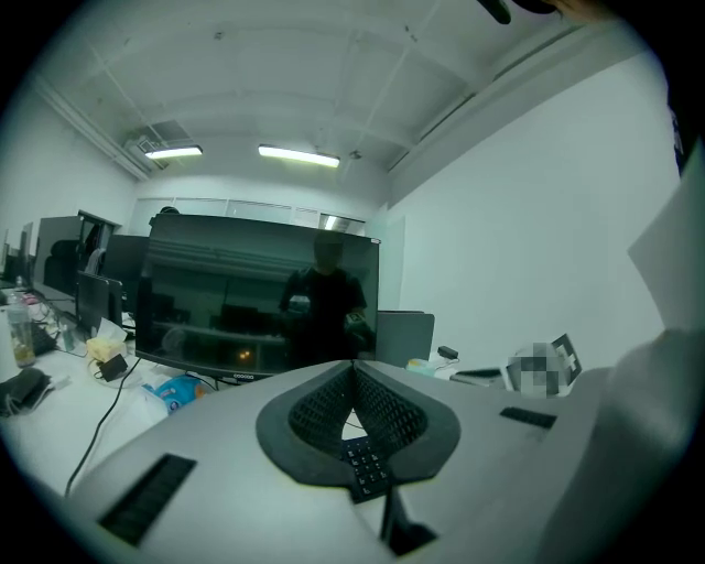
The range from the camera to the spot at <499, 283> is 1.26 m.
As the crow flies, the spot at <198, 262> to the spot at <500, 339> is 2.00 m.
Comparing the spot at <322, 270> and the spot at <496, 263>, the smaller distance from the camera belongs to the spot at <322, 270>.
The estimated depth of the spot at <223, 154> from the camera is 2.71 m.
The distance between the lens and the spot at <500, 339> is 1.18 m.
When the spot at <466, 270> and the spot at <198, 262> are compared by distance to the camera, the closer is the spot at <198, 262>.
